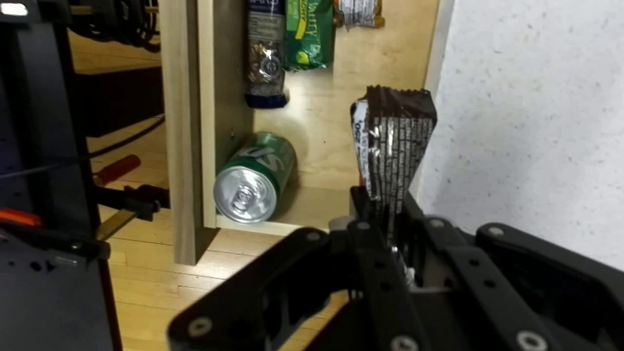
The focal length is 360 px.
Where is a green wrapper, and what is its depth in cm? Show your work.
Location: (319, 54)
Edges: (285, 34), (334, 35)
Apparent span = √((334 − 285)² + (35 − 34)²) = 49 px
Physical span ≈ 4.5 cm
Depth = focal length × physical span ÷ apparent span = 360 × 4.5 ÷ 49 = 33.1 cm
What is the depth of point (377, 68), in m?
0.351
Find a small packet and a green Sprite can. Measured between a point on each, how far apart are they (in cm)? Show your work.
Small packet: pixel (265, 96), depth ≈ 35.3 cm
Green Sprite can: pixel (252, 177), depth ≈ 28.8 cm
Difference in the image plane ≈ 7.9 cm
Depth difference = 35.3 − 28.8 = 6.5 cm
Straight-line distance = √(difference in the image plane² + depth difference²) = √(7.9² + 6.5²) = 10.2 cm
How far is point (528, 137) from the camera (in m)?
0.210
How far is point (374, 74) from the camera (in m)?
0.353
